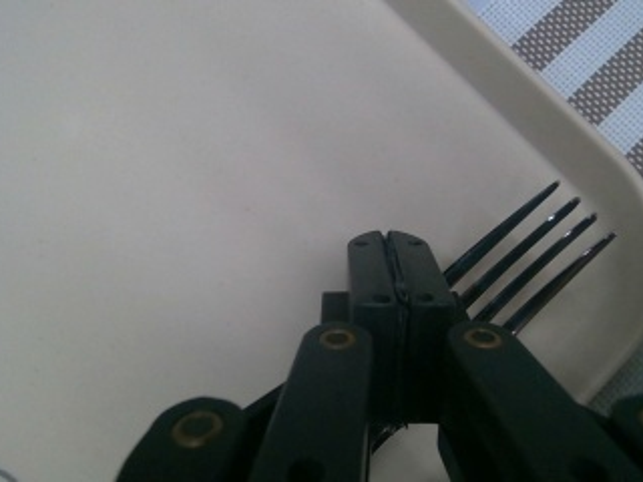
Of the surface at <366, 296> and the surface at <49, 252>, the one farther from the camera is the surface at <49, 252>.
Of the surface at <272, 376> and the surface at <398, 402>, the more distant from the viewpoint is the surface at <272, 376>.
Straight-line distance, the surface at <418, 175> to the surface at <366, 296>: 2in.
Taking depth into account, the surface at <360, 207> and the surface at <517, 306> are 2in apart.
